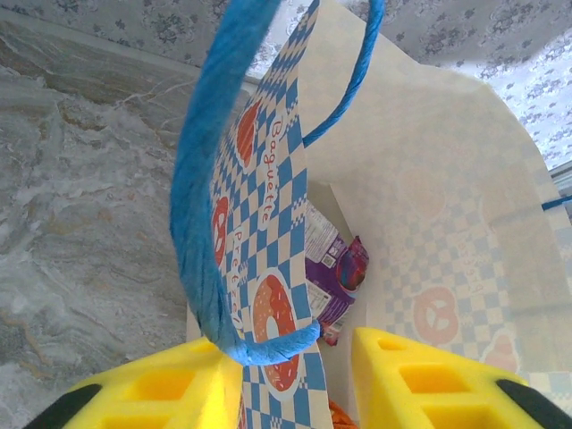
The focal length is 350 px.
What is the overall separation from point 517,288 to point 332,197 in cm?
21.1

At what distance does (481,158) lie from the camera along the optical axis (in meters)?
0.28

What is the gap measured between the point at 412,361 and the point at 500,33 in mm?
561

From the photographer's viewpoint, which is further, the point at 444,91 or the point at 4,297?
the point at 4,297

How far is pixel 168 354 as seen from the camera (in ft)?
0.25

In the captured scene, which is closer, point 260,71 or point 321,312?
point 321,312

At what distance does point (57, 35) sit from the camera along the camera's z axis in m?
0.42

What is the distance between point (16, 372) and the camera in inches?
11.52

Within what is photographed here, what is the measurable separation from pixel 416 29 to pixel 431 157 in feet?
0.84

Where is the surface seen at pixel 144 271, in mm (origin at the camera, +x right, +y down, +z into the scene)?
(-153, 59, 365)

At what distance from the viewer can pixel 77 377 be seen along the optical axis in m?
0.31

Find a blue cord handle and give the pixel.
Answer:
[201,197]

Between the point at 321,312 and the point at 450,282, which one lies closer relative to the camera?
the point at 450,282

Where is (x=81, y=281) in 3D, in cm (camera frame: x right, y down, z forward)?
(-20.2, 6.5, 33.7)

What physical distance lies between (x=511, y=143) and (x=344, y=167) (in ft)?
0.51

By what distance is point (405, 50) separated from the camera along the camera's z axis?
19.66 inches

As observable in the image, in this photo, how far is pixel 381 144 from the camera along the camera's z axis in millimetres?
325

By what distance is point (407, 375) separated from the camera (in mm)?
69
